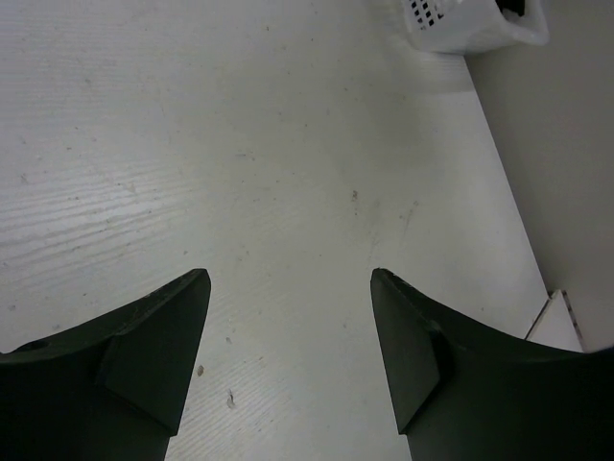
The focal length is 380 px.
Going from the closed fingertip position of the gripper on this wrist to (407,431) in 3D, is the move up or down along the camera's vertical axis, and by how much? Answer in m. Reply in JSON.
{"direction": "down", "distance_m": 0.036}

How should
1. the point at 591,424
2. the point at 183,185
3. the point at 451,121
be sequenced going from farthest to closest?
the point at 451,121 → the point at 183,185 → the point at 591,424

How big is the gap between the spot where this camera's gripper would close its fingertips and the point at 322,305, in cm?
14.7

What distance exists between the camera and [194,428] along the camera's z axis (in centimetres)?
20.9

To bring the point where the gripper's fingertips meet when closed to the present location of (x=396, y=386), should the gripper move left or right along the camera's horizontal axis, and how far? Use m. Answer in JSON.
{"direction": "right", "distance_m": 0.034}

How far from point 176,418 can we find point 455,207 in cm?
42.8

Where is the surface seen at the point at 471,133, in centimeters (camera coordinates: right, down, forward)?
(25.0, -15.0, 54.1)

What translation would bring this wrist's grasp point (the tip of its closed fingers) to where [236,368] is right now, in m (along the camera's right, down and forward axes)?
(-0.035, 0.066, 0.083)

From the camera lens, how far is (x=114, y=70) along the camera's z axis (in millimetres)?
220

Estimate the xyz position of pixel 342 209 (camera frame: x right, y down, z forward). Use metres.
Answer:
(0.037, -0.023, 0.326)

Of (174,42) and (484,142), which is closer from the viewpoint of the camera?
(174,42)

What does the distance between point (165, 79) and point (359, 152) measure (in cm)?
18.7

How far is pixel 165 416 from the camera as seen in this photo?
10.3 cm

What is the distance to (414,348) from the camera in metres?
0.09

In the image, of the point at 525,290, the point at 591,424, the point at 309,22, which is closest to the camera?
the point at 591,424

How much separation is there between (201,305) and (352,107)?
0.28 metres

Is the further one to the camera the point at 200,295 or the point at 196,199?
the point at 196,199

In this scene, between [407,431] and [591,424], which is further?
[407,431]

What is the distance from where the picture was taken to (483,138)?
0.56 meters

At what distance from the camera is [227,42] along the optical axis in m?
0.28

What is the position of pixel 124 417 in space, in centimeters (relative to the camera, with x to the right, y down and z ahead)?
(-3.8, 3.9, 8.0)

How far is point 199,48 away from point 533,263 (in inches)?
23.15

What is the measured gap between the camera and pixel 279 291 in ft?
0.87

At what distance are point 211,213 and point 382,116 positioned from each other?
238 millimetres

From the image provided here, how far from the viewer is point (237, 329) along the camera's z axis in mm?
239

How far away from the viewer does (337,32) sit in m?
0.38

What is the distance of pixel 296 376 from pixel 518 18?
61.0cm
